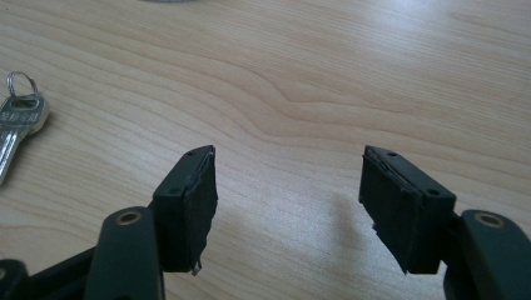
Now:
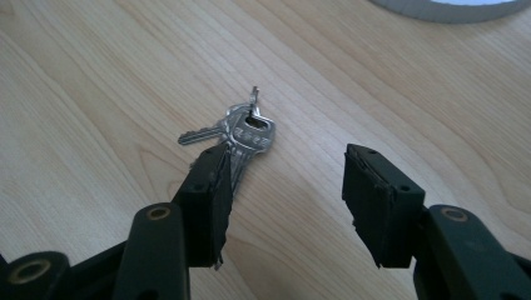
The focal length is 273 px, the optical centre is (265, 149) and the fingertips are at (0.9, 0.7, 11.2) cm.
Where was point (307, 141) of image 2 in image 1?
[92, 111]
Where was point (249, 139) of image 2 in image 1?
[17, 119]
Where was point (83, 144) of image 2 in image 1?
out of view
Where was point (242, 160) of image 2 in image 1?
[13, 142]
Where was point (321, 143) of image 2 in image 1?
[106, 108]
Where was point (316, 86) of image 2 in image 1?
[99, 67]
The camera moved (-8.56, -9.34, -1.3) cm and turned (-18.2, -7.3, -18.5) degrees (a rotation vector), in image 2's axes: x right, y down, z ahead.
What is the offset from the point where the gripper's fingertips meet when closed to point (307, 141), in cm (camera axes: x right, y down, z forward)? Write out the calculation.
Match in image 1: (92, 111)
Lens distortion: small
With the camera's turn undone = (92, 111) rotated by (18.2, 7.3, 18.5) degrees = (154, -31)
Parallax in y = -31 - 141 = -172 px
Pixels from centre = -31 - 149 = -180 px
Depth = (focal length * move down - pixels from centre * move ahead) / parallax = (273 * (-9.34) - (-180) * (-1.3)) / (-172) = (-2549.82 - 234) / (-172) = -2783.82 / (-172) = 16.2 cm
Right of the camera = (x - centre x) * depth / focal length = (307 - 265) * 16.2 / 273 = 2.5 cm
Down from the camera = (y - centre y) * depth / focal length = (141 - 149) * 16.2 / 273 = -0.5 cm
Offset = (right, down, depth) - fingertips = (2.5, -0.5, 16.2) - (0.9, 0.7, 11.2) = (1.6, -1.2, 5.0) cm
Is that point where the fingertips would close? no
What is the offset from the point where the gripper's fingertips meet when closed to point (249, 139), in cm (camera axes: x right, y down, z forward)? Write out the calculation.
Match in image 1: (17, 119)
Lens distortion: small
With the camera's turn undone = (17, 119) rotated by (18.2, 7.3, 18.5) degrees = (83, -43)
Parallax in y = -43 - 139 = -182 px
Pixels from centre = -43 - 149 = -192 px
Depth = (focal length * move down - pixels from centre * move ahead) / parallax = (273 * (-9.34) - (-192) * (-1.3)) / (-182) = (-2549.82 - 249.6) / (-182) = -2799.42 / (-182) = 15.4 cm
Right of the camera = (x - centre x) * depth / focal length = (249 - 265) * 15.4 / 273 = -0.9 cm
Down from the camera = (y - centre y) * depth / focal length = (139 - 149) * 15.4 / 273 = -0.6 cm
Offset = (right, down, depth) - fingertips = (-0.9, -0.6, 15.4) - (0.9, 0.7, 11.2) = (-1.8, -1.3, 4.2) cm
Is that point where the fingertips would close? no
